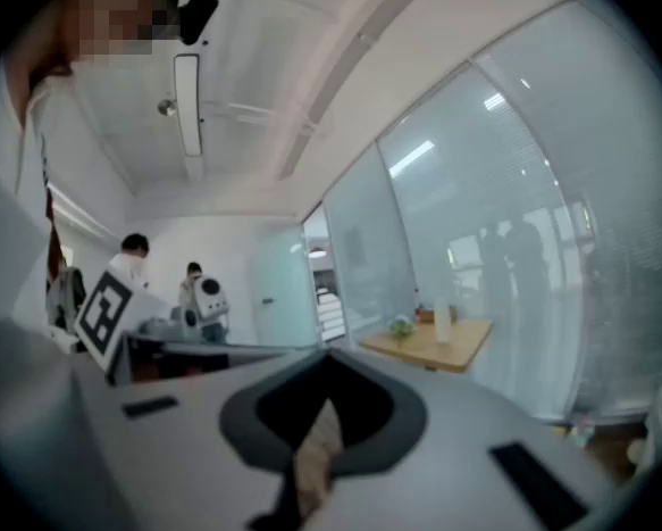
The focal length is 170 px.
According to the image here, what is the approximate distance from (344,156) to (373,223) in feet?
3.048

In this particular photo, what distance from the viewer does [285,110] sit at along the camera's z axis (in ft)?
6.039

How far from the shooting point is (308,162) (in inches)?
103.92

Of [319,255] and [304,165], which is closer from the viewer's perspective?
[304,165]

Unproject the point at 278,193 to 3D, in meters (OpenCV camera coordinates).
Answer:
(-1.049, -1.452, 3.226)

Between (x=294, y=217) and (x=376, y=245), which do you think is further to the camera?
(x=294, y=217)

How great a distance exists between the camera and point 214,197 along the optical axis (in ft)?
8.653

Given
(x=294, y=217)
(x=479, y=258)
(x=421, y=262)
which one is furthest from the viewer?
(x=294, y=217)

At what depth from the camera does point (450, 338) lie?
668mm

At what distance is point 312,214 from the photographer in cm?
279.5

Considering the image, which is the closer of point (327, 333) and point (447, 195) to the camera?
point (447, 195)

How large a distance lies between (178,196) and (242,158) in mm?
1356

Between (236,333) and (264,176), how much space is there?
2.984 meters

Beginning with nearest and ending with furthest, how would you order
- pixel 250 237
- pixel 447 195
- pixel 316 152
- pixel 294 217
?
pixel 447 195 → pixel 316 152 → pixel 250 237 → pixel 294 217

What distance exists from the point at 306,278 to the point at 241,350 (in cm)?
288.3

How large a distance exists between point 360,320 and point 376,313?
11.24 inches

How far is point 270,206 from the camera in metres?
3.097

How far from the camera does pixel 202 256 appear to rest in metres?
2.329

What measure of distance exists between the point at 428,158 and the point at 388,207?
50.2 cm

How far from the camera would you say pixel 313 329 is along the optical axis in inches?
111.96

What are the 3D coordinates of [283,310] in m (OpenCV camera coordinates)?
(-0.778, 0.744, 2.679)

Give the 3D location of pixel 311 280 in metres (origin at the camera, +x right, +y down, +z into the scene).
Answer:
(-0.341, 0.261, 2.997)

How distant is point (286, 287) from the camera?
9.105ft
